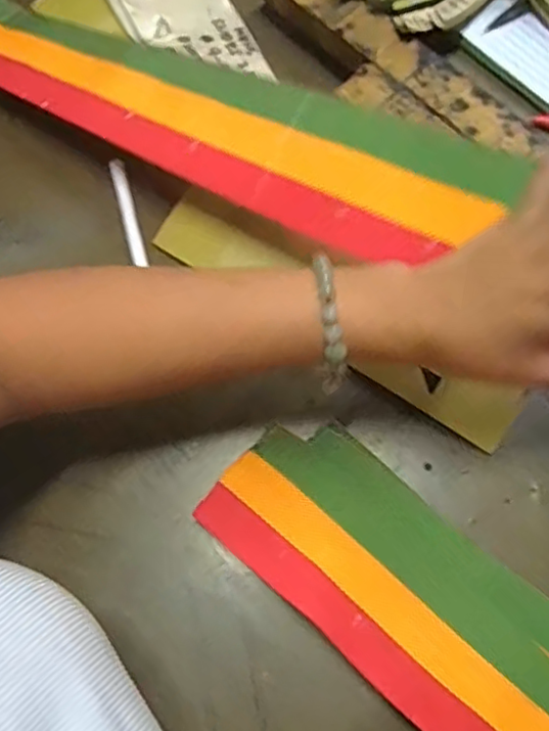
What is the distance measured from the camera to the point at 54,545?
382mm

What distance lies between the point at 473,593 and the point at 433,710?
0.071m

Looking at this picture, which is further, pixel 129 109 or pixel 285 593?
pixel 129 109

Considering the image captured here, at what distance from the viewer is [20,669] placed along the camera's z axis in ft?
0.719

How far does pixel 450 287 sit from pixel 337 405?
0.127 m

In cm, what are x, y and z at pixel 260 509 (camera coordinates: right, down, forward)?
(-0.8, 8.4, 36.1)

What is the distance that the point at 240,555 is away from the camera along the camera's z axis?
35.8 centimetres

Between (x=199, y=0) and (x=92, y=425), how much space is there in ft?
1.082

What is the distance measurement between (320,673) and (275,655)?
0.088 ft

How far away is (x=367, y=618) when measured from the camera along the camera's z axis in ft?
1.131

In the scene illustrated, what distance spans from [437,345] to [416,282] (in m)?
0.032

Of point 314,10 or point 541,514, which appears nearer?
point 541,514

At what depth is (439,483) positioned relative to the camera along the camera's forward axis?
380 millimetres

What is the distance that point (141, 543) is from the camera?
1.251ft

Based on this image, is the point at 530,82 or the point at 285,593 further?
the point at 530,82

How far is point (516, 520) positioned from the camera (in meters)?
0.373

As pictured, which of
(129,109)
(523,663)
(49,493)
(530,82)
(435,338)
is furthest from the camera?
(530,82)

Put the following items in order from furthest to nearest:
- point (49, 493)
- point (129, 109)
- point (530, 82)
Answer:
1. point (530, 82)
2. point (129, 109)
3. point (49, 493)

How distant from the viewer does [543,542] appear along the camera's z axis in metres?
0.371

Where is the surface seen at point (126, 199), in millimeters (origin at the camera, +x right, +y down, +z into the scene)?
(-98, -109, 439)

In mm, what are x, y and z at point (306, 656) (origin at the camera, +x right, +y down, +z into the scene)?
(18, 163, 343)

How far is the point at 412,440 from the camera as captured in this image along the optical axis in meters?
0.390

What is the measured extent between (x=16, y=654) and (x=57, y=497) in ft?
0.553
